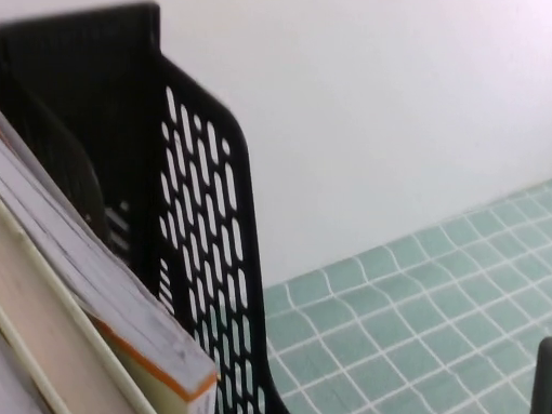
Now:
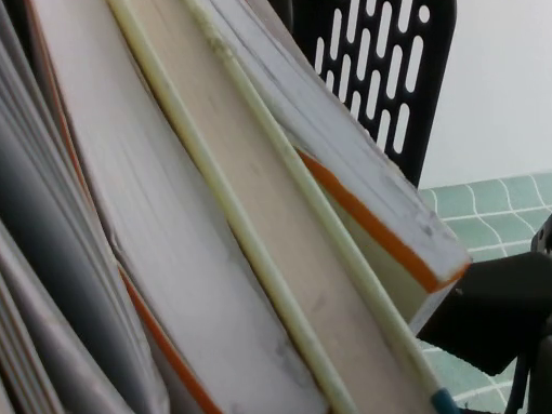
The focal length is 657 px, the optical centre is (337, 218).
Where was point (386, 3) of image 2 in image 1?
[199, 141]
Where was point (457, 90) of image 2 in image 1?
[316, 180]
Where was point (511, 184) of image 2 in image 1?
[395, 247]
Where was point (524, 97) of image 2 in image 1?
[381, 172]
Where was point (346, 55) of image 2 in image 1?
[184, 185]
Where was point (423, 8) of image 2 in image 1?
[224, 140]
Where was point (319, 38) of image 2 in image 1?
[162, 174]
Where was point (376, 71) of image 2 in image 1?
[207, 195]
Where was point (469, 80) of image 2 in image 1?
[324, 170]
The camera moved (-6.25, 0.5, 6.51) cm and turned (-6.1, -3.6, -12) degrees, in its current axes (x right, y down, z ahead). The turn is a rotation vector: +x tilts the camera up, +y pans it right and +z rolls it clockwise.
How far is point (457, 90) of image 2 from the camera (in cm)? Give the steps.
In image 1: (316, 180)
Lens distortion: small
With the camera's turn undone = (316, 180) rotated by (6.1, 3.6, 12) degrees = (373, 110)
Shift in x = 373 - 457 = -84 px
Pixels from centre = 373 - 337 = 36 px
Depth = (focal length * move right - pixels from centre * move ahead) / shift = (657 * (-6.25) - 36 * 6.51) / (-84) = (-4106.25 - 234.36) / (-84) = -4340.61 / (-84) = 51.7 cm
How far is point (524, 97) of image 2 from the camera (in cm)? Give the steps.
In image 1: (381, 172)
Lens distortion: small
With the camera's turn undone = (381, 172) rotated by (6.1, 3.6, 12) degrees = (439, 116)
Shift in x = 439 - 524 = -85 px
Pixels from centre = 439 - 337 = 102 px
Depth = (focal length * move right - pixels from centre * move ahead) / shift = (657 * (-6.25) - 102 * 6.51) / (-85) = (-4106.25 - 664.02) / (-85) = -4770.27 / (-85) = 56.1 cm
